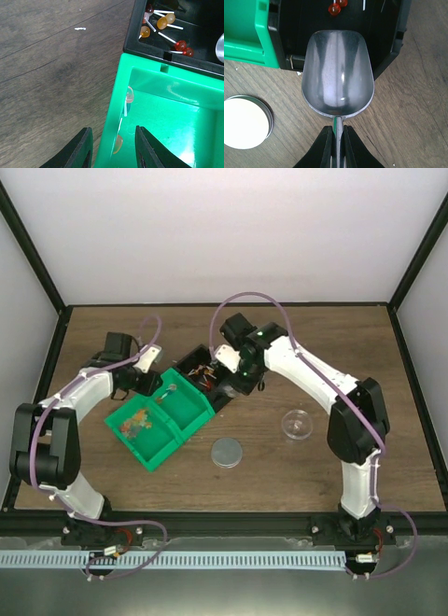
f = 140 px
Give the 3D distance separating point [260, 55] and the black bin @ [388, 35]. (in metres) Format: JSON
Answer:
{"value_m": 0.139}
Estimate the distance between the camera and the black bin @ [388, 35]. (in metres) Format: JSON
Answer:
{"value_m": 0.135}
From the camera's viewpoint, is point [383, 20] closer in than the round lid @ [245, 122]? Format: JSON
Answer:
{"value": true}
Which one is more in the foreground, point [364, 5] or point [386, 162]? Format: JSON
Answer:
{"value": "point [364, 5]"}
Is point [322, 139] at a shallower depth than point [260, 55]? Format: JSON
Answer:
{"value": true}
